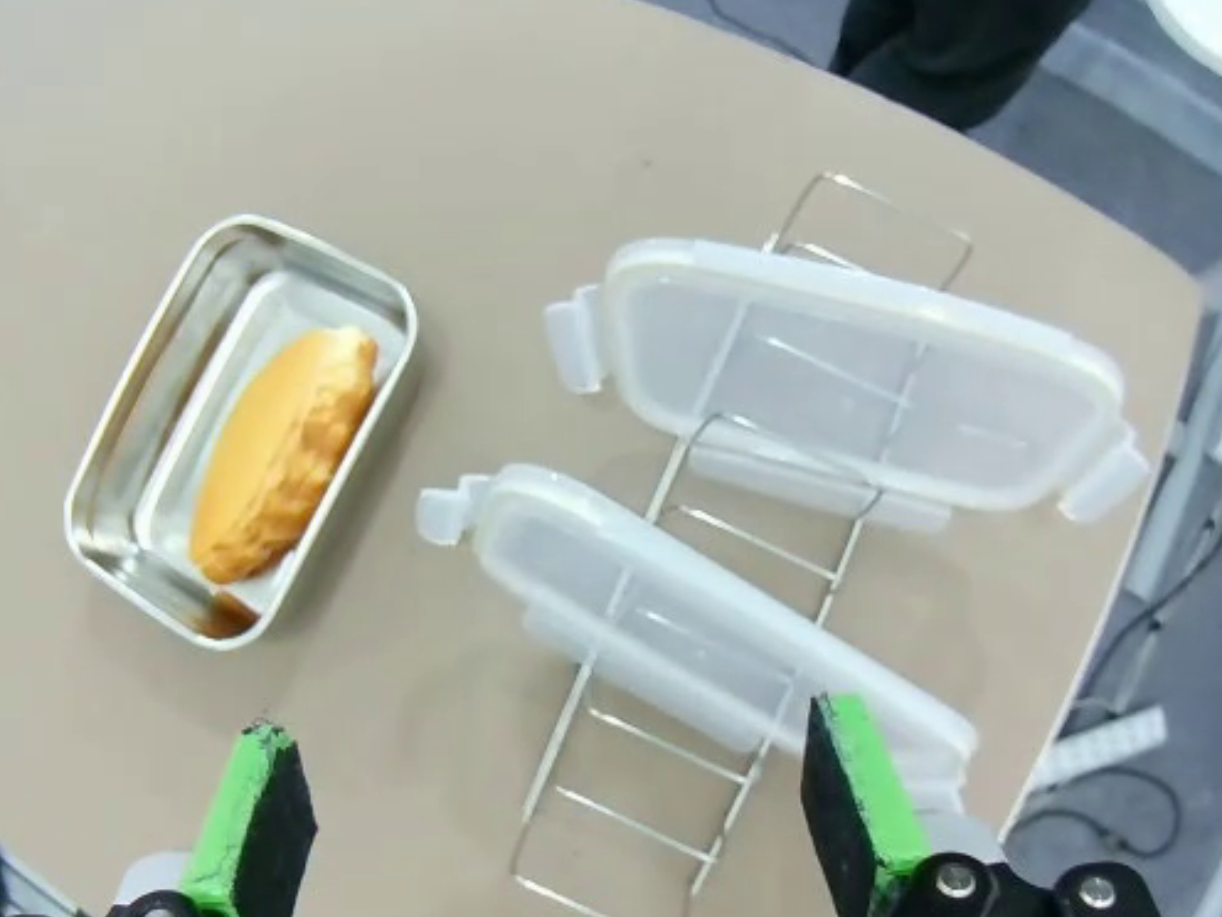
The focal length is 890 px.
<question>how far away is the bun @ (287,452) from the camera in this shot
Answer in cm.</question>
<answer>40.0 cm</answer>
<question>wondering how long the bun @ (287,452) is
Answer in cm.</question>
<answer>14.1 cm</answer>
